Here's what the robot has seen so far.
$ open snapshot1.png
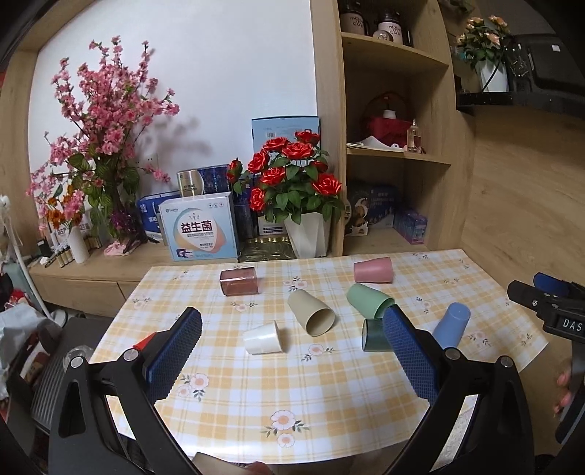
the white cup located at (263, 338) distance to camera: 38.7 cm
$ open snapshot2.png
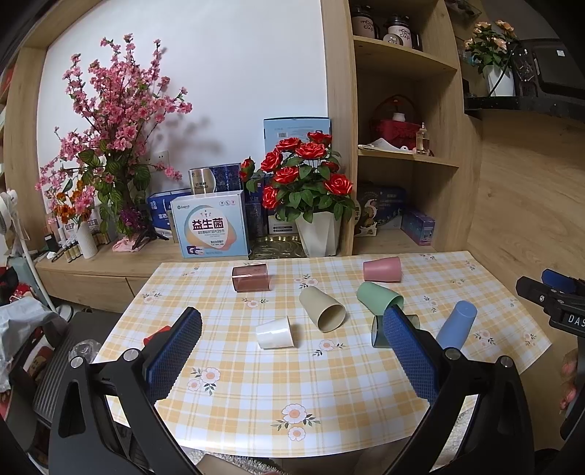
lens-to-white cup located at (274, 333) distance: 39.7 cm
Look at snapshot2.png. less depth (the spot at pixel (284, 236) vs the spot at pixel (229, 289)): the spot at pixel (229, 289)
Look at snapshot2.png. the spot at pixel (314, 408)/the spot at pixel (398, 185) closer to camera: the spot at pixel (314, 408)
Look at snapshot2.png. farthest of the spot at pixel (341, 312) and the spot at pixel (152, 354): the spot at pixel (341, 312)
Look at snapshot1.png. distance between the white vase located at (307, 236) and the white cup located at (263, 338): 40.2 cm
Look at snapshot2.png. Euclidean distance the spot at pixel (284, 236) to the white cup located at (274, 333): 58.3 cm
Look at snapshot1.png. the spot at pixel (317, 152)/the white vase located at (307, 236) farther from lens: the white vase located at (307, 236)
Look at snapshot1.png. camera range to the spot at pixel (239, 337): 44.8 cm
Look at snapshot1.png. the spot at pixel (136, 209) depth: 89.5 cm
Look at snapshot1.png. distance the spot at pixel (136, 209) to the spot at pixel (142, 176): 18.0 cm
